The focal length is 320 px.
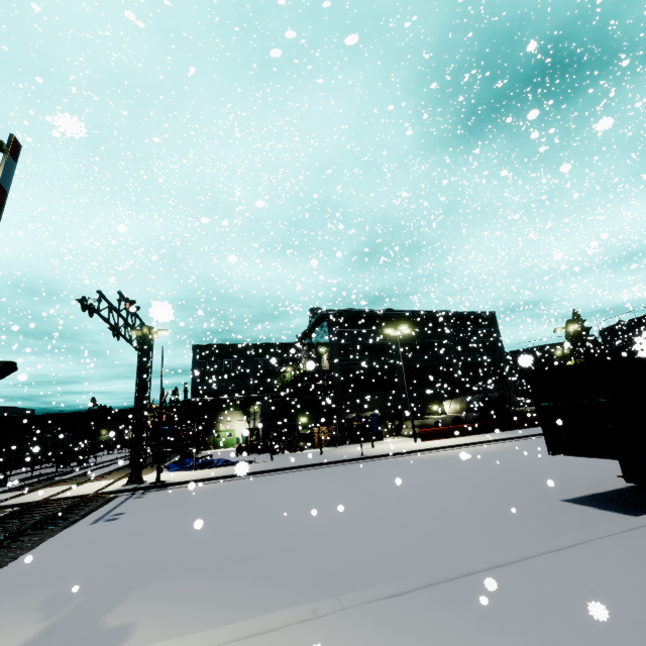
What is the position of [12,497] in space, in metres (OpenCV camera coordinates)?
(-16.25, 9.11, 16.91)

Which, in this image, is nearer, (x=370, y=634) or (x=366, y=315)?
(x=370, y=634)

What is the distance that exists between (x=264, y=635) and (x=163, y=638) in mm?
1749

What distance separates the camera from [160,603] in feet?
18.2

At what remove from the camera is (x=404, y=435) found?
1389 inches

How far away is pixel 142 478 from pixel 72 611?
587 inches

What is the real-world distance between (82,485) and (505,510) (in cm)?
2313

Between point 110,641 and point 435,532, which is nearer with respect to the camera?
point 110,641

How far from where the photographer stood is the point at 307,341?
47.4m

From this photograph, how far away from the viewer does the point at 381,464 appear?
18.6 metres

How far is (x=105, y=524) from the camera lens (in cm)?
1115

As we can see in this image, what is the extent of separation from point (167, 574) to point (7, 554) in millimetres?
5757

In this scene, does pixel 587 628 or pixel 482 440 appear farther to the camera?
pixel 482 440

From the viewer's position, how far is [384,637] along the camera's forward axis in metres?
3.78

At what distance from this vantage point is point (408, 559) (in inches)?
250

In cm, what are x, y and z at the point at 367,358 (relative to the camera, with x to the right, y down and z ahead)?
(524, 418, 3769)

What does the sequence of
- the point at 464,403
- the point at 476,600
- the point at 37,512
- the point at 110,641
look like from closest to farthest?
the point at 476,600 < the point at 110,641 < the point at 37,512 < the point at 464,403

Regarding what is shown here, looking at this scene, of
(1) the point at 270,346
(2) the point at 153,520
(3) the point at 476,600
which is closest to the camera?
(3) the point at 476,600

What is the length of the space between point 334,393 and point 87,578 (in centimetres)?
2930

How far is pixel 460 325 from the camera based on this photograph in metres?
43.3

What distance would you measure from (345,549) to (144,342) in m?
16.4

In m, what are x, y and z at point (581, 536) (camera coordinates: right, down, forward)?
(4.76, 3.93, 5.94)

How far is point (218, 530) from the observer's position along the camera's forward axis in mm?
9289
